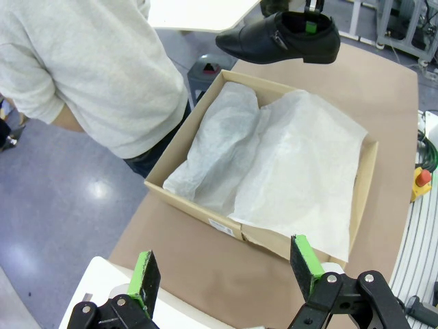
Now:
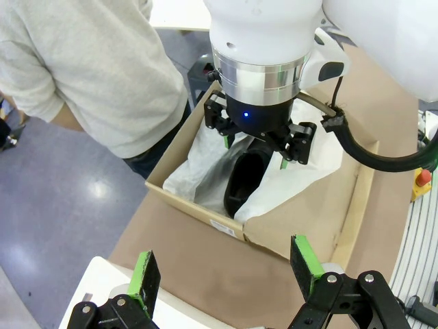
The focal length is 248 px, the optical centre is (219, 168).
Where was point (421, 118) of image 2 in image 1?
[421, 119]
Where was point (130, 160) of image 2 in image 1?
[131, 160]
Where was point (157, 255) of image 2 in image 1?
[157, 255]
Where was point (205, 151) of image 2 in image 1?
[205, 151]
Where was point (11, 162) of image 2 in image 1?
[12, 162]
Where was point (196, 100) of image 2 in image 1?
[195, 100]
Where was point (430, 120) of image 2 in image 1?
[430, 120]
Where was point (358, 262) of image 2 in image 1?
[358, 262]
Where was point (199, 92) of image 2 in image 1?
[199, 93]
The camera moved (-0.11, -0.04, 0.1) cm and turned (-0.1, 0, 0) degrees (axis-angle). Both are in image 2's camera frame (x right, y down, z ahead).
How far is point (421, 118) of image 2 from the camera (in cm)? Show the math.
Match in image 1: (421, 119)
Lens distortion: too large to triangulate
Depth by eye ≈ 65.4 cm
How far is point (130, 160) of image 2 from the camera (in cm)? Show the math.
Match in image 1: (131, 160)
Lens distortion: small
Corrected for the turn = (131, 160) rotated by (0.1, 0, 0) degrees = (131, 160)
Disparity in x = 131 − 130 = 1 px, too small to triangulate
Depth by eye ≈ 78.3 cm
